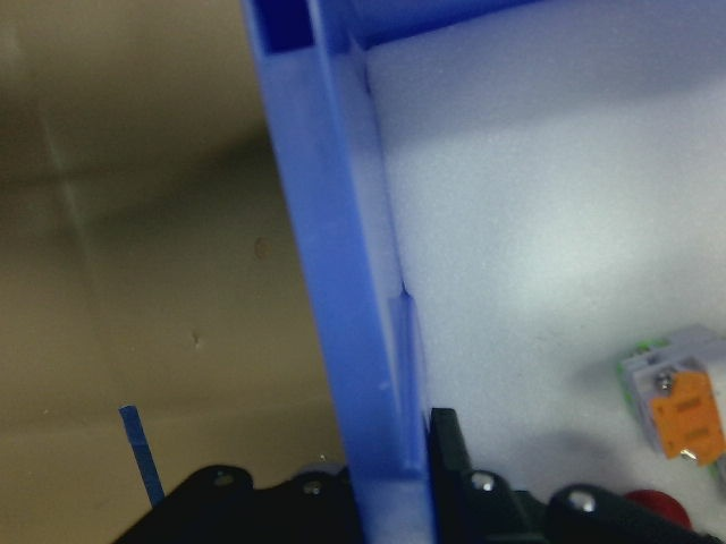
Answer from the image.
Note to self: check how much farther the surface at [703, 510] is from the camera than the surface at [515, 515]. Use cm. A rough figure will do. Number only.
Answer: 13
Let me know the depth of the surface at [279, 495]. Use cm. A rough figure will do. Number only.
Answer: 11
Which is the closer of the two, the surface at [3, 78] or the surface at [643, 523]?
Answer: surface at [643, 523]
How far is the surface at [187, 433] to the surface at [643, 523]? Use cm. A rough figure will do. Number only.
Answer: 21
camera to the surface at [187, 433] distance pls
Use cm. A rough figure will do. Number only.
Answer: 26
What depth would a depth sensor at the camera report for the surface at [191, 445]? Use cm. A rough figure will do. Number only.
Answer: 26
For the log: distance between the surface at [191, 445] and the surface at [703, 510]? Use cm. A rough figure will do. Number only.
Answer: 24
